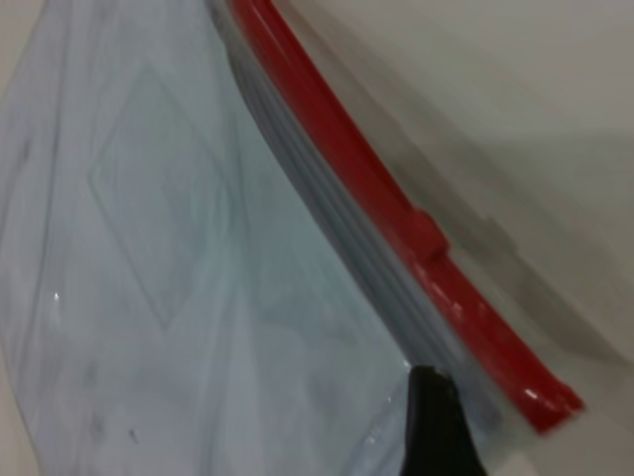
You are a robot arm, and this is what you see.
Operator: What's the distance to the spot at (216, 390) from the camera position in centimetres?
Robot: 22 cm
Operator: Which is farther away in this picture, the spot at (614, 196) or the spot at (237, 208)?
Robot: The spot at (237, 208)
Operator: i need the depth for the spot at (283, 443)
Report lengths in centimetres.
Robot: 20 cm
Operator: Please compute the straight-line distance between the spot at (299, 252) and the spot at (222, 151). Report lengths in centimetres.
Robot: 5 cm
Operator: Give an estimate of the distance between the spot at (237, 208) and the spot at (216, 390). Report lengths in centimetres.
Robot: 7 cm
